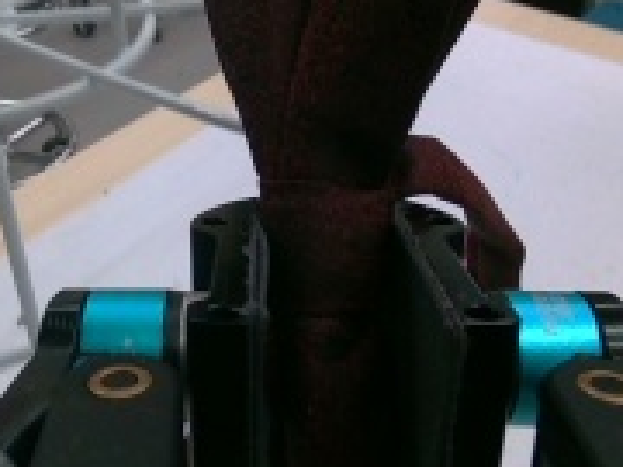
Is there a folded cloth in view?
Yes.
